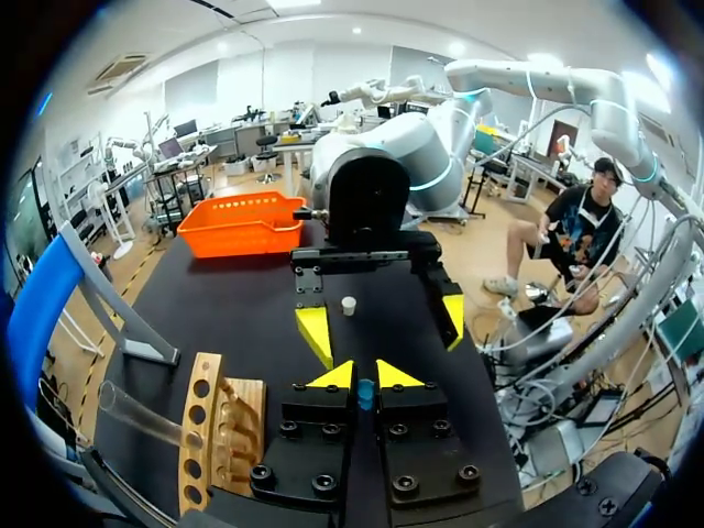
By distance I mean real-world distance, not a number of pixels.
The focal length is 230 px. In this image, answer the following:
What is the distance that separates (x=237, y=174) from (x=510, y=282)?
3757 millimetres

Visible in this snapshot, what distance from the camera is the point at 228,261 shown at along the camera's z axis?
450 millimetres

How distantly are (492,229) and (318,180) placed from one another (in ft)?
8.127

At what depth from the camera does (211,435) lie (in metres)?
0.152

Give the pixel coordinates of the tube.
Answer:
(138, 409)

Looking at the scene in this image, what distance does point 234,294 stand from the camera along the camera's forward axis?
0.386 meters

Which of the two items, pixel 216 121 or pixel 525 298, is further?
pixel 216 121

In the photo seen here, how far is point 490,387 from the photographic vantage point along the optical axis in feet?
0.926

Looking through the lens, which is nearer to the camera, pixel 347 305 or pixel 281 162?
pixel 347 305

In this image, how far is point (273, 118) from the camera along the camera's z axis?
3.050 meters

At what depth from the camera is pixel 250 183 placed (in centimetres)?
271.1

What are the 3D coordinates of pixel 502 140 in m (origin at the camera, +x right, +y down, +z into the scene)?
(2.750, -2.691, 3.472)

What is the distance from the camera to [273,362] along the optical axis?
0.302 meters

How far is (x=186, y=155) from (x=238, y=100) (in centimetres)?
355.3

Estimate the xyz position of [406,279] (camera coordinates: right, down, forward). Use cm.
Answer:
(8.2, 0.9, 44.7)

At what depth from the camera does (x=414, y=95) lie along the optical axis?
3.905 ft

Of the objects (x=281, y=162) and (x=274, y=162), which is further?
(x=281, y=162)

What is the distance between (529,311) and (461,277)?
0.779 m
